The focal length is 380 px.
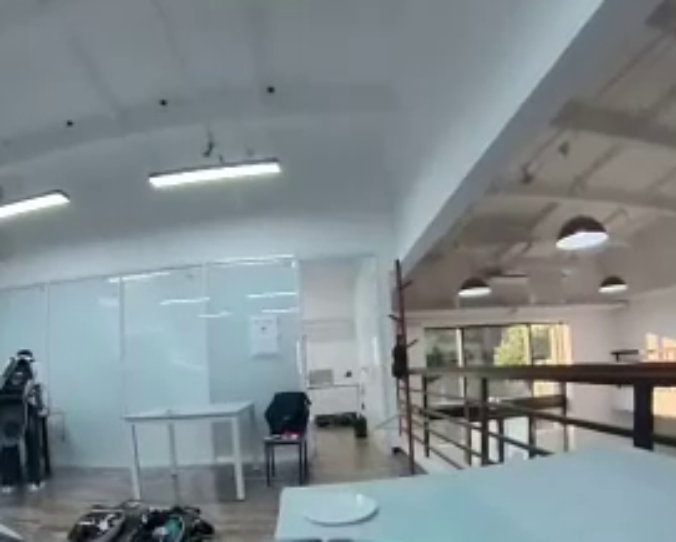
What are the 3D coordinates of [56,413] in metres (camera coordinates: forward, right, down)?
(3.560, -3.346, 1.538)

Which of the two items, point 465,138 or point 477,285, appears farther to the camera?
point 477,285

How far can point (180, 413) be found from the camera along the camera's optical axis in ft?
9.14

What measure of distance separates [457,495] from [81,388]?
15.406 ft

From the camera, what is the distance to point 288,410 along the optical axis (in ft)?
11.06

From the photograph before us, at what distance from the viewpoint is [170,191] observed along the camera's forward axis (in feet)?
14.74

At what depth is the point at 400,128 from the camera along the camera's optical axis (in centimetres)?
378.6

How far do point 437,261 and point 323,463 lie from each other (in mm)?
3411

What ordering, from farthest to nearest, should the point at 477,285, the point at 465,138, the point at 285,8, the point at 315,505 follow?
1. the point at 477,285
2. the point at 285,8
3. the point at 465,138
4. the point at 315,505

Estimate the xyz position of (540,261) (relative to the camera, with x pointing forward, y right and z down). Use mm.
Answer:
(5525, 3110, -239)

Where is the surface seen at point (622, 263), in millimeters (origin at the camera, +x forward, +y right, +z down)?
(5364, 4567, -299)

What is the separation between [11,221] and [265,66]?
4.16 metres

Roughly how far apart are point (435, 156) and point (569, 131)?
7.118 feet

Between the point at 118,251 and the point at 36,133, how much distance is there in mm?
1657

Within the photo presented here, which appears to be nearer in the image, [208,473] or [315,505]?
[315,505]

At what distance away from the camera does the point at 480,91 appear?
2012 mm

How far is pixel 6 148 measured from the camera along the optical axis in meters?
3.48

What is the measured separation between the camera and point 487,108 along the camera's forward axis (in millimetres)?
1938

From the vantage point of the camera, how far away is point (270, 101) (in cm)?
370.4

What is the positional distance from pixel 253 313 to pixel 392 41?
304.6 centimetres

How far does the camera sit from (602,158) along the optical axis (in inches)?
171.41

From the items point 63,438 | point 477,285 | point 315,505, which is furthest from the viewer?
point 477,285
